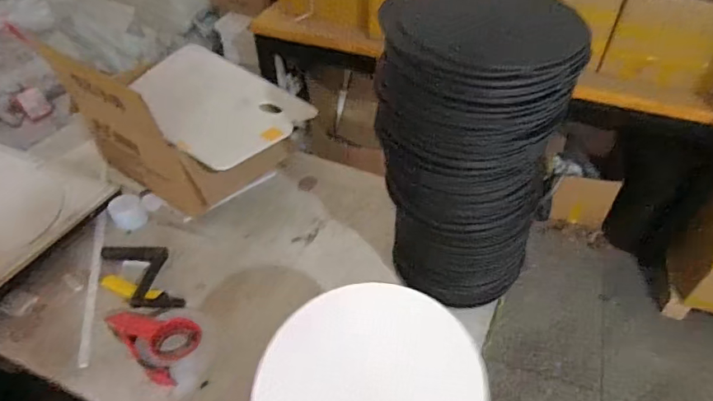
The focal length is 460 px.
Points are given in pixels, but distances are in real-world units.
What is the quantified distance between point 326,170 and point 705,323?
152.7 centimetres

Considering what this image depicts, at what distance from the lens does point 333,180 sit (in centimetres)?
112.0

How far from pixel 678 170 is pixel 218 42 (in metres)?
2.088

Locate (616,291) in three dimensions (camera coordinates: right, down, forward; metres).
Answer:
(1.062, 0.373, 1.769)

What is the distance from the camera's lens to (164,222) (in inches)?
41.15

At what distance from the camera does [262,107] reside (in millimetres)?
1031

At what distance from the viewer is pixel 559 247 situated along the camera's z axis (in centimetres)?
197.4

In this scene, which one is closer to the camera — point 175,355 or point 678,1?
point 175,355

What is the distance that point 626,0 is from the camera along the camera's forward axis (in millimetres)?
1398

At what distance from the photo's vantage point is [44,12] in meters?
1.745

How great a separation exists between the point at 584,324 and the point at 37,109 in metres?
2.206

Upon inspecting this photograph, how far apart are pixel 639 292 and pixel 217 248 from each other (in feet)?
5.322

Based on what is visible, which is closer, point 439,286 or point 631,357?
point 439,286

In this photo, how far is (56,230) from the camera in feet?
3.218

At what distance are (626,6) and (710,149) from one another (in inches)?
21.96

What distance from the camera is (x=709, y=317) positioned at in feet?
5.161

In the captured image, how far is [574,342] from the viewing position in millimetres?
1684

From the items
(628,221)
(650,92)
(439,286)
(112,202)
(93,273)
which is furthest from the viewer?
(628,221)

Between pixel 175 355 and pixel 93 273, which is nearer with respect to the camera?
pixel 175 355

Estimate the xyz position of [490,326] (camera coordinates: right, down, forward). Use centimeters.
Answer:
(25.1, 23.6, 83.2)

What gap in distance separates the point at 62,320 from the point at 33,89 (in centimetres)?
122.3

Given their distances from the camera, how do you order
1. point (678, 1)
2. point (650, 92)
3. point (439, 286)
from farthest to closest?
point (650, 92) > point (678, 1) > point (439, 286)

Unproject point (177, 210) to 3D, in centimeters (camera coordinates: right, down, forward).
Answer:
(-39.2, 2.5, 107.2)
